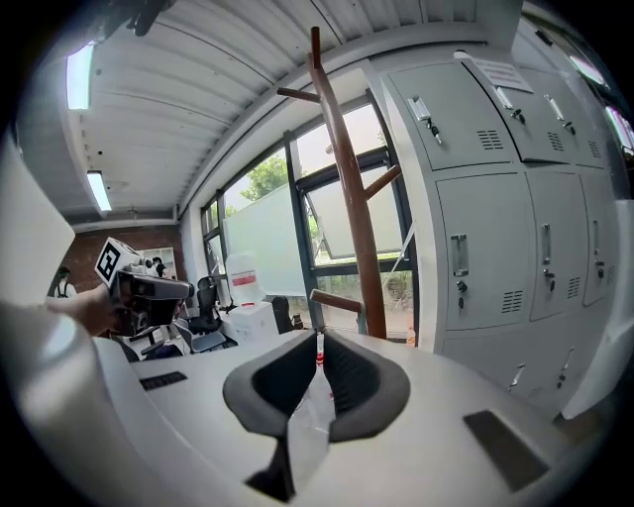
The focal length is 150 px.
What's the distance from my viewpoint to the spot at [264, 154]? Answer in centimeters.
172.8 centimeters.
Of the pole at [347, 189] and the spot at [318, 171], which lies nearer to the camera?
The pole at [347, 189].
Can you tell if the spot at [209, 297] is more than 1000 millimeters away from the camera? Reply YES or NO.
YES.
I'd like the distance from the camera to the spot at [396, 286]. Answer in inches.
46.8 inches.
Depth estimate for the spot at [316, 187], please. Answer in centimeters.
142.4 centimeters.
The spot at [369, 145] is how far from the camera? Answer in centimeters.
112.9 centimeters.
